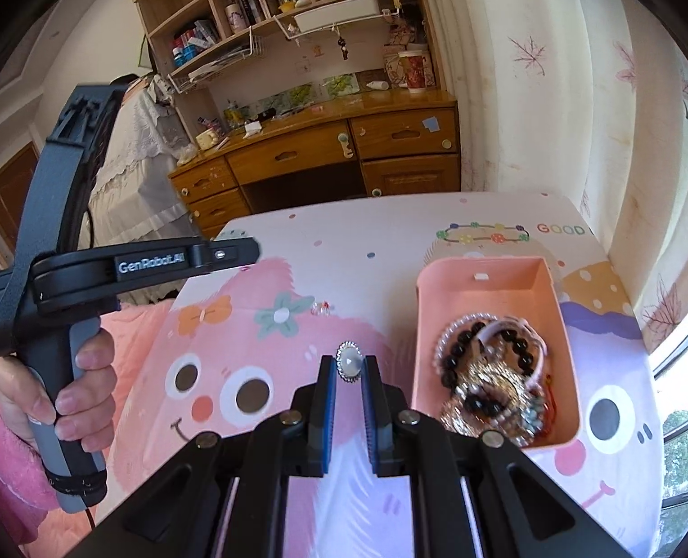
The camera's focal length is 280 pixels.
How far is the pale oval stone at [349, 361] away from the point at [179, 372]? A rough figure will do.
Answer:
approximately 12 inches
Next: the pale oval stone at [349, 361] or the pink open box at [495, 278], which is closer to the camera?
Answer:
the pale oval stone
How far is the point at [533, 366] from where the picture was taken? A rough figure will do.
Answer:
approximately 7 inches
What's the camera's distance to the point at [517, 290]? A rough figure will do.
Answer:
approximately 10 inches
Does the wooden desk at [329, 139] appear closer to the camera than the point at [472, 365] in this picture? Return a boolean.
Answer:
false
